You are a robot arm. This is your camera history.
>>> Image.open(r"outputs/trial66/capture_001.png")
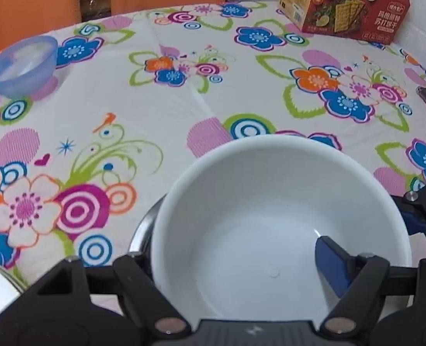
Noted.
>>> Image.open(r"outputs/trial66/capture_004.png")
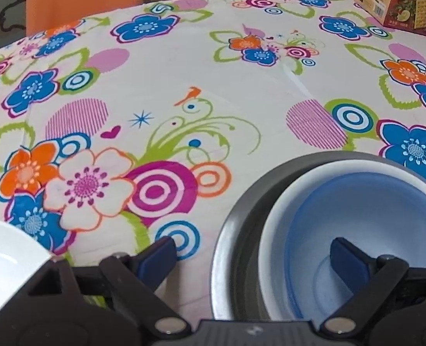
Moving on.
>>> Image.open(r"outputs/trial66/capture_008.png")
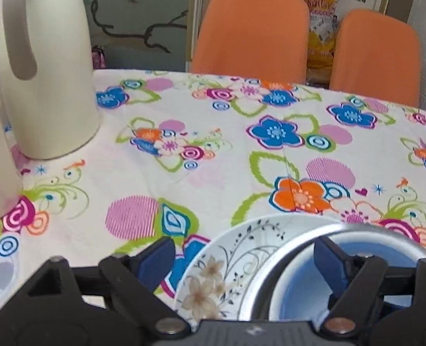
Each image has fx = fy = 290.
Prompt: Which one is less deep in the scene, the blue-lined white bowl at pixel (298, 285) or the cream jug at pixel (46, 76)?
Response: The blue-lined white bowl

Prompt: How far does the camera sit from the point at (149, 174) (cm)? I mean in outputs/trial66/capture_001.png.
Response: ~24.4 cm

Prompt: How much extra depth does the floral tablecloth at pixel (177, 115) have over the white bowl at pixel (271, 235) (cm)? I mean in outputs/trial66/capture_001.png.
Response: ~13.9 cm

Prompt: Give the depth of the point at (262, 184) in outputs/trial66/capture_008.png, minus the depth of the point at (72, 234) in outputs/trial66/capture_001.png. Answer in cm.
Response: 10.9 cm

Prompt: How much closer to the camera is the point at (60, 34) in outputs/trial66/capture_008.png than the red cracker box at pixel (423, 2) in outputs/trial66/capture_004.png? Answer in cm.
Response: 6.9 cm

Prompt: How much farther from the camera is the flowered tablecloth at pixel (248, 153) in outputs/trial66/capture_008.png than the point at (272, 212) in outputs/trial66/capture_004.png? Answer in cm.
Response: 23.2 cm

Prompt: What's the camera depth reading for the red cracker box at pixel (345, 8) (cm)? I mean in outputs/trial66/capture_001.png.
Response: ~41.0 cm

